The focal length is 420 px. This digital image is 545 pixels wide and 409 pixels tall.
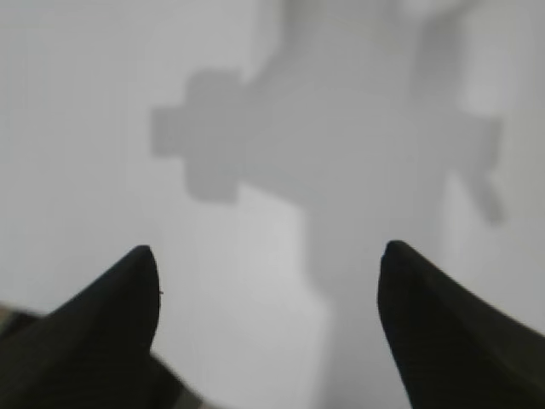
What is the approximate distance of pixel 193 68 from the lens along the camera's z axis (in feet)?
0.57

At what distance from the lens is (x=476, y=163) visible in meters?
0.17

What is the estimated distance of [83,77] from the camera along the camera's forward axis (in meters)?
0.18

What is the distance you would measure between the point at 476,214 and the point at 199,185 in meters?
0.12

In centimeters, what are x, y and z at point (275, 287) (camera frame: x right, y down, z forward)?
(0.0, 4.5, 19.2)

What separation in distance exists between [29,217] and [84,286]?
0.04m

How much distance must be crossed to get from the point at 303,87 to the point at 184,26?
5.4 cm

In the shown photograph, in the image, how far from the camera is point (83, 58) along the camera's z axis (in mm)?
178

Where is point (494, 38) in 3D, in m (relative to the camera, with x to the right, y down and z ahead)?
(0.082, -0.056, 0.157)

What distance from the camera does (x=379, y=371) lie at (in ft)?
0.64

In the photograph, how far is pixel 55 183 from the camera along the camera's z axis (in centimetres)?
19.3

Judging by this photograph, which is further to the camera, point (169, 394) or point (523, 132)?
point (169, 394)

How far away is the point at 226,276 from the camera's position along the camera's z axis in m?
0.19

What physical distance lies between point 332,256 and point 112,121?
0.371 ft

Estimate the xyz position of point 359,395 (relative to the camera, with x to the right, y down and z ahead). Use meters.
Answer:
(0.041, 0.098, 0.200)

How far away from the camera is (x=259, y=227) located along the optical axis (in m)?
0.19

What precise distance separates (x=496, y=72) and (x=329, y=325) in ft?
0.42

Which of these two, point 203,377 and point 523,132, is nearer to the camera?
point 523,132

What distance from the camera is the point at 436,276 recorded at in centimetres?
9.7

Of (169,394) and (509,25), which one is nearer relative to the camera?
(509,25)
